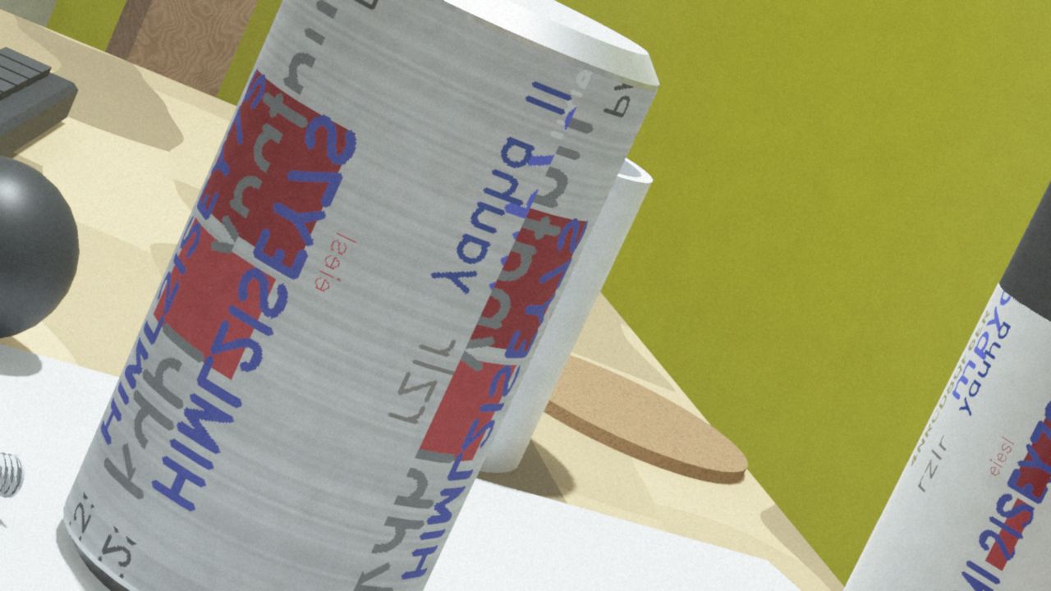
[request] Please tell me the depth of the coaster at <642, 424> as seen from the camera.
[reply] about 0.705m
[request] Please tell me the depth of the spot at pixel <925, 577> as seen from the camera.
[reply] about 0.354m
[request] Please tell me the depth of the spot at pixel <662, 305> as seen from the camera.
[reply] about 3.746m
